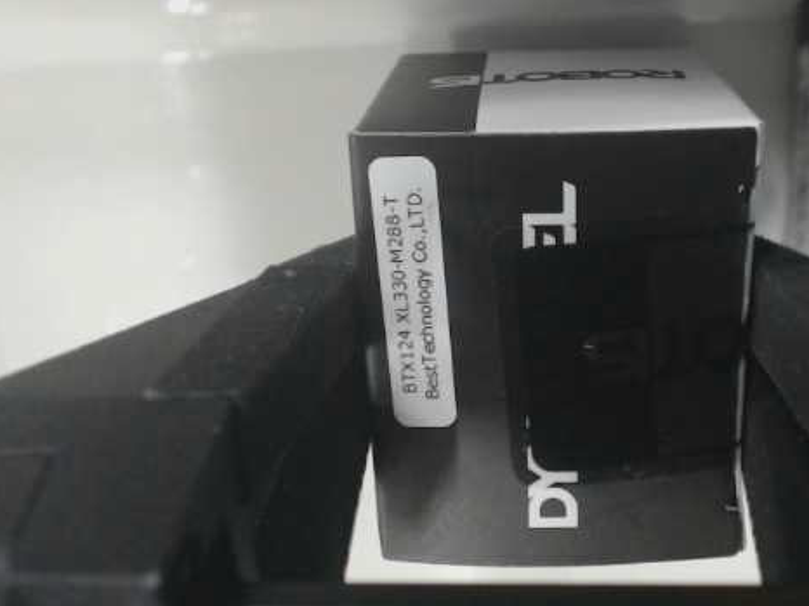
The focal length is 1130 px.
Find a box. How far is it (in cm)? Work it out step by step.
Position in the image: (551, 202)
Opposite edges: (367, 310), (745, 306)
Size in pixels = √((745 - 367)² + (310 - 306)²) = 378 px
True size ≈ 4.5 cm
Depth = focal length · true size / size in pixels = 1130 · 4.5 / 378 = 13.5 cm
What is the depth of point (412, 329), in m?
0.138
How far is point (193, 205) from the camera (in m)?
0.183
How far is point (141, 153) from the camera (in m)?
0.180
